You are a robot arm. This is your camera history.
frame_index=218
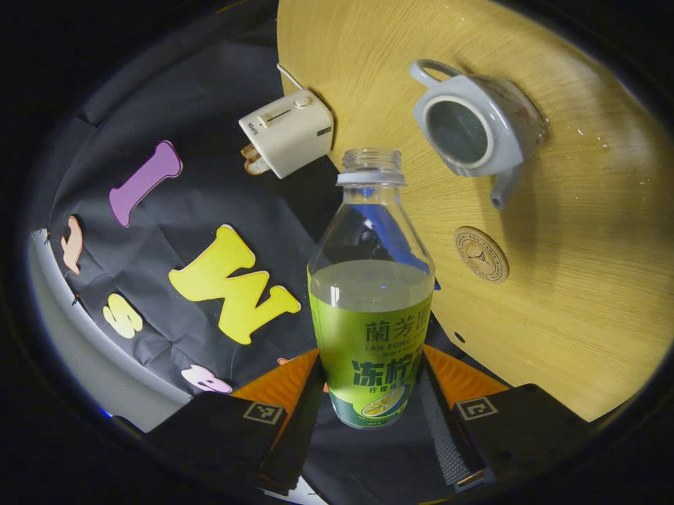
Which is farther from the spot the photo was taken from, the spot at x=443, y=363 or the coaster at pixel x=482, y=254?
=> I think the coaster at pixel x=482, y=254.
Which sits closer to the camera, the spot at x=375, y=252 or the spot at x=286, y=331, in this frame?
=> The spot at x=375, y=252 is closer to the camera.
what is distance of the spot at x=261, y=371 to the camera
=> Somewhere near 660 millimetres.
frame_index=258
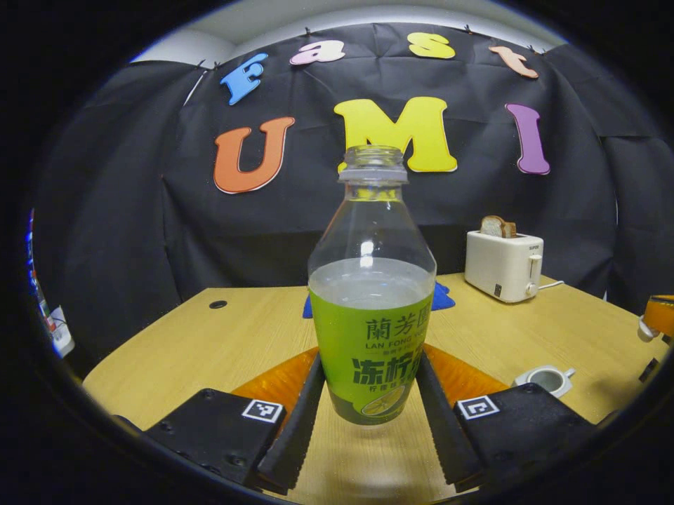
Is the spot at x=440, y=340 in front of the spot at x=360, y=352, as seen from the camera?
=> no
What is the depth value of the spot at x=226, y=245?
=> Close to 629 millimetres.
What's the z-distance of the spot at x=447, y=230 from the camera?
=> It's roughly 565 millimetres from the lens.
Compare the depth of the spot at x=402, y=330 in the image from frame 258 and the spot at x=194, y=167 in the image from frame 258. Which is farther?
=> My answer is the spot at x=194, y=167 in the image from frame 258.
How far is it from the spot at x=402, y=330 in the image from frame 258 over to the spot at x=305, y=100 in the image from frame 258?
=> It's about 765 millimetres.
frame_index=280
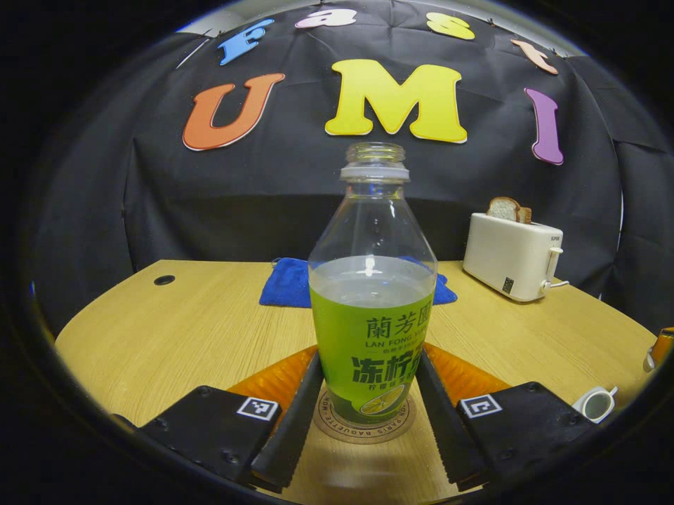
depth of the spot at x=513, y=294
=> It's about 293 millimetres away.
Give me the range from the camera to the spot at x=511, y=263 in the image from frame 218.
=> About 231 millimetres.
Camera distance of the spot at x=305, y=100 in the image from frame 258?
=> 551 millimetres, roughly.
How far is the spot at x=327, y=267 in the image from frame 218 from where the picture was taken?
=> Approximately 92 millimetres.
